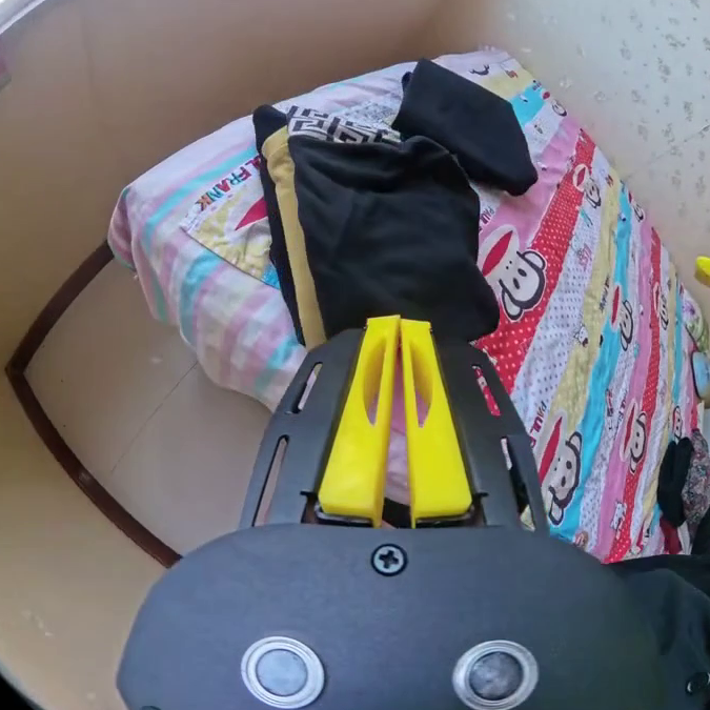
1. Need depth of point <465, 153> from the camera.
approx. 41.8 cm
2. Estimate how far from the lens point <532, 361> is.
approx. 44.1 cm
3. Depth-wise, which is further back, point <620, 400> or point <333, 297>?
point <620, 400>
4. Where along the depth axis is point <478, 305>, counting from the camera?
approx. 31.5 cm
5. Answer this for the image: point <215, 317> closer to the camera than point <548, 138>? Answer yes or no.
yes
